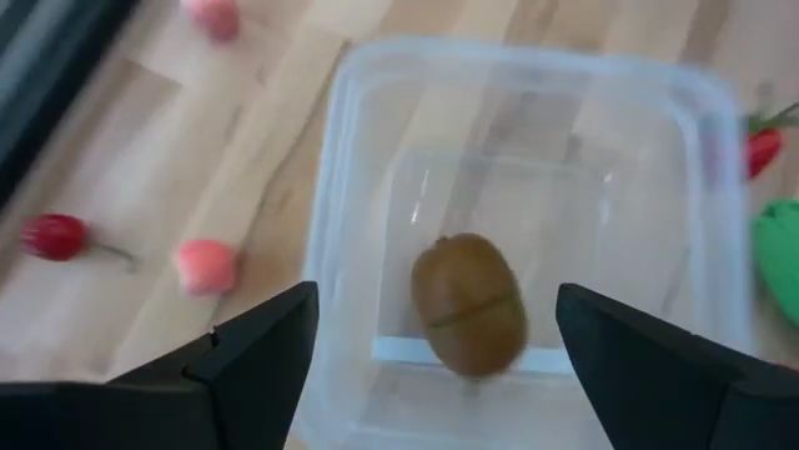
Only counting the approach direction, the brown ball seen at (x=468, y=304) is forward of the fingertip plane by 0.05 metres.
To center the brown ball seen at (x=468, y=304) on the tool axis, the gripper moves 0.02 metres right and 0.03 metres down.
